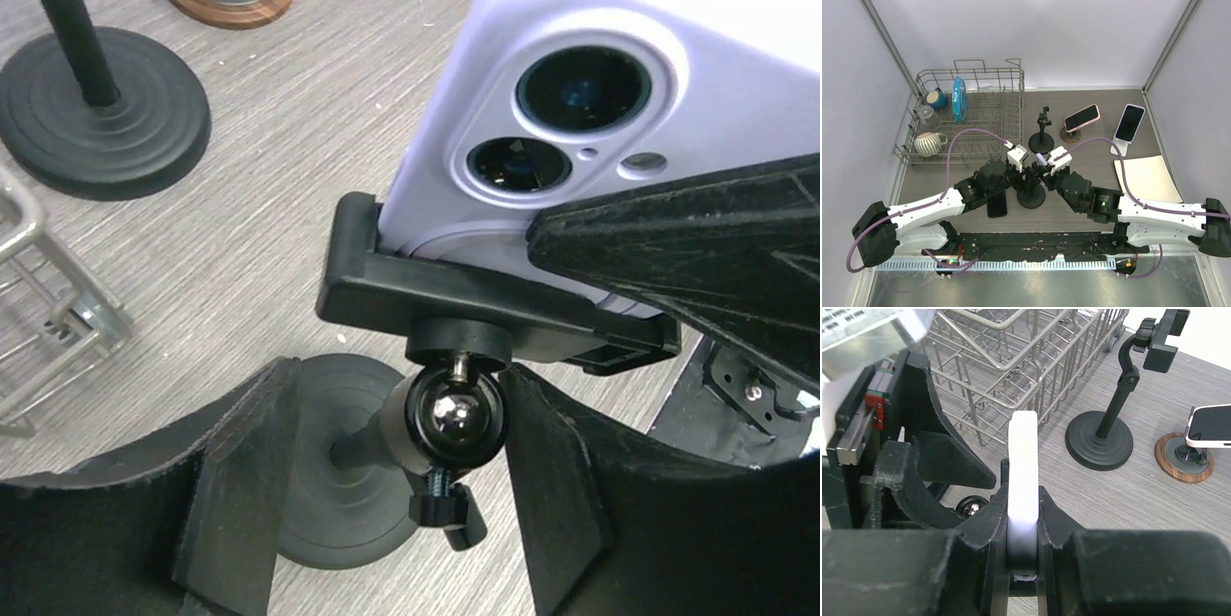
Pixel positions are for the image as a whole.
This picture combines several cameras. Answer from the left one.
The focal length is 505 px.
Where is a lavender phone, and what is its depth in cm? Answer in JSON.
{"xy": [563, 117], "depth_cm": 7.0}
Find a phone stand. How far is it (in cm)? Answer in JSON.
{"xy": [455, 413], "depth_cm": 11.8}
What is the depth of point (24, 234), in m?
0.11
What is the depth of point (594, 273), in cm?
9.2
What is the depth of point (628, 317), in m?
0.12
